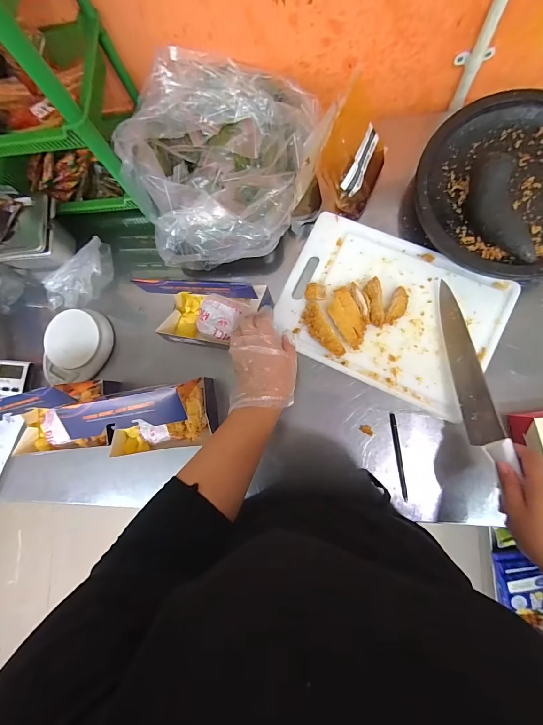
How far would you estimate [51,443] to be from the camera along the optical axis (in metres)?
0.56

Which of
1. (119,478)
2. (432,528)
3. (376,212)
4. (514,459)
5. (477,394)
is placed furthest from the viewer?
(432,528)

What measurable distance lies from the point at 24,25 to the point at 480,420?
0.81m

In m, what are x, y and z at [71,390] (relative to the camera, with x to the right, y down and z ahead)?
(-0.323, 0.045, 0.531)

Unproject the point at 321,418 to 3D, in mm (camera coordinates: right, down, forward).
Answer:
(83, 94, 550)

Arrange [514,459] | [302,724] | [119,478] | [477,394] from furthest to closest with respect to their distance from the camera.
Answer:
[119,478] > [477,394] > [514,459] > [302,724]

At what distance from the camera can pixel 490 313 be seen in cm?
51.8

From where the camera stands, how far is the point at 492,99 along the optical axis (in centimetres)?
51.4

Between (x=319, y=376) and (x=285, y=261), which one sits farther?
(x=285, y=261)

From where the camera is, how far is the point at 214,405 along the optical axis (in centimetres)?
58.5

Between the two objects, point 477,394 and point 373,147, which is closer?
point 477,394

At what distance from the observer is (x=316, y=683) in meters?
0.33

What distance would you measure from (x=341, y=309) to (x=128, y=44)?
52.9 cm

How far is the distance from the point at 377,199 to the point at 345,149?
46.4 cm

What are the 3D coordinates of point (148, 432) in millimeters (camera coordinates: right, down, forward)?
(-205, 117, 548)

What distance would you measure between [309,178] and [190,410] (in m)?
0.38

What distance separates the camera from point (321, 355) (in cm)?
55.6

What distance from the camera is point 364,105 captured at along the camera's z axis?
1.597 feet

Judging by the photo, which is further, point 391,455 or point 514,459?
point 391,455

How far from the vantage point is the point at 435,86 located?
0.59 meters

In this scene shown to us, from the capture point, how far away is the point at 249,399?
1.443 ft

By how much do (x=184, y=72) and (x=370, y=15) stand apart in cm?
29.1

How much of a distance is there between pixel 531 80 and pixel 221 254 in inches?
25.04
